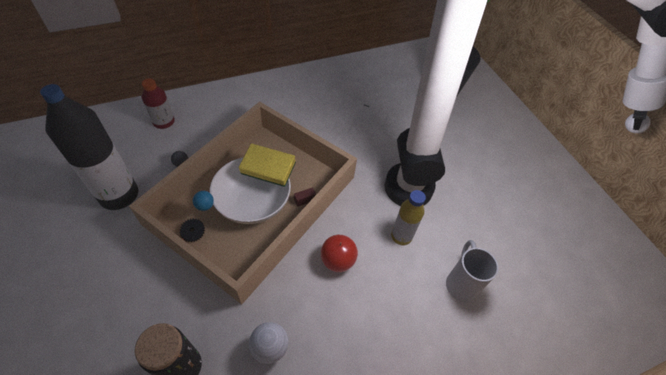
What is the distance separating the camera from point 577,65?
1.005 m

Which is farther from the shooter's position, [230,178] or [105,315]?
[230,178]

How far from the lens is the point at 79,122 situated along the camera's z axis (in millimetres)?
726

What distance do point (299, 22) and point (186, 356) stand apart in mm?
2141

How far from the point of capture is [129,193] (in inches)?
35.77

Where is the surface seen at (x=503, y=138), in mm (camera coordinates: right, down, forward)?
(468, -136, 1116)

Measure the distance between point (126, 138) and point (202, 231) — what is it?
1.191 feet

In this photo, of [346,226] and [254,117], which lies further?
[254,117]

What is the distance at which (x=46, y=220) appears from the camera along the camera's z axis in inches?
35.05

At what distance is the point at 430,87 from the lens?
704 millimetres

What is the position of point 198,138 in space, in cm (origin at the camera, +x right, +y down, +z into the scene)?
(-34.8, -12.6, 105.0)

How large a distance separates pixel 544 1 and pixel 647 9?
1.401ft

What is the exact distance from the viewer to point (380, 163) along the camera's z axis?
1039 mm

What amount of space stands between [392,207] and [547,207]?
0.383m

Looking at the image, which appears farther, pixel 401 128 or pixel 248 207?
pixel 401 128

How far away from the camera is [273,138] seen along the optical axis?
1.061 meters

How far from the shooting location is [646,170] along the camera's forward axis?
91.6cm
